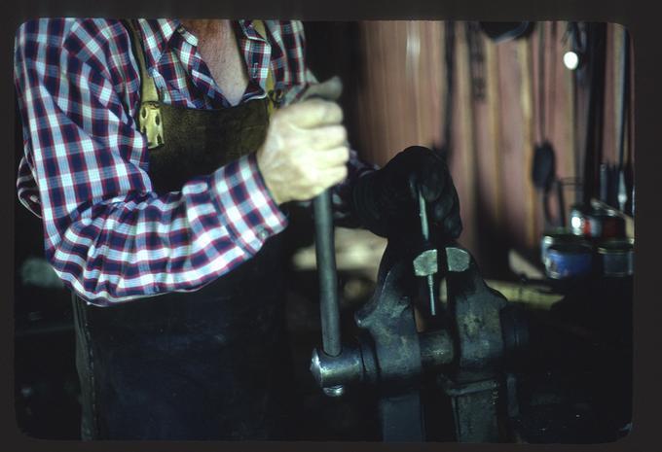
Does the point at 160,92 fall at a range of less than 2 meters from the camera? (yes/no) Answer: yes
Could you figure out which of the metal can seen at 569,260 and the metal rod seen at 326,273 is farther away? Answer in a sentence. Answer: Measured from the camera, the farther of the metal can seen at 569,260 and the metal rod seen at 326,273 is the metal can.
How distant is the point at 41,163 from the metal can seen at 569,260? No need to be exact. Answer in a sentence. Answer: The distance of the metal can seen at 569,260 from the point at 41,163 is about 0.9 meters.
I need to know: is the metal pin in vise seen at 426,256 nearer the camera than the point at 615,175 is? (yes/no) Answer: yes
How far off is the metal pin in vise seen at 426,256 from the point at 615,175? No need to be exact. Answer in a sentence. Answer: A string stretched from the point at 615,175 to the metal pin in vise seen at 426,256 would measure 0.7 meters.
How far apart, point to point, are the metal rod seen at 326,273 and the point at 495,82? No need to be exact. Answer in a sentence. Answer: The distance separating the metal rod seen at 326,273 and the point at 495,82 is roughly 1.1 meters.
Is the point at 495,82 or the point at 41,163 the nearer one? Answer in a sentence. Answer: Of the point at 495,82 and the point at 41,163, the lower depth value goes to the point at 41,163.
